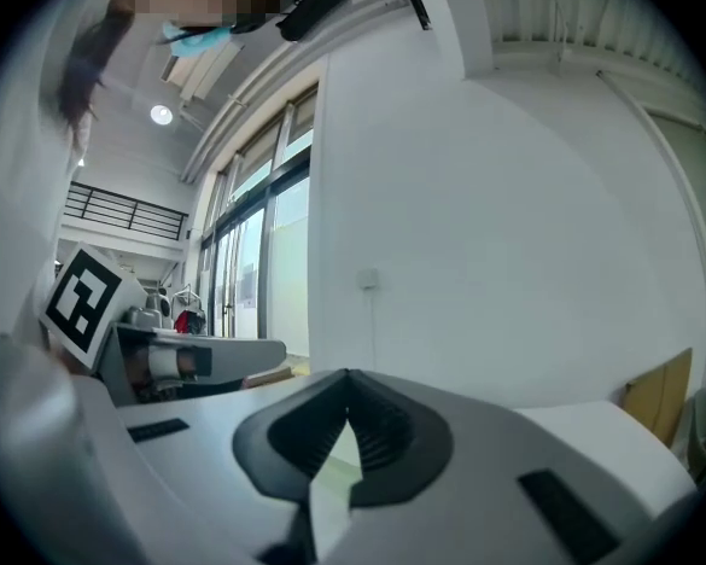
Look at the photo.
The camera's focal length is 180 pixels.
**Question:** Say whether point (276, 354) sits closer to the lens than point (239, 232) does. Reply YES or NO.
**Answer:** YES

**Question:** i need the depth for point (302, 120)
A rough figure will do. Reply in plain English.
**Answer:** The distance from the camera to point (302, 120) is 211 cm.

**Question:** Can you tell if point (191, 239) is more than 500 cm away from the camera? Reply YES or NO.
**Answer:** NO

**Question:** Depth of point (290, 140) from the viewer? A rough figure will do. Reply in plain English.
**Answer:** Point (290, 140) has a depth from the camera of 213 cm.

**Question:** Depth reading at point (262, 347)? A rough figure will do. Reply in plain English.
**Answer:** Point (262, 347) sits 14 cm from the camera.

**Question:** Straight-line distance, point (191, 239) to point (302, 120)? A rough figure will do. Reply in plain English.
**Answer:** Between point (191, 239) and point (302, 120), the distance is 326 cm.

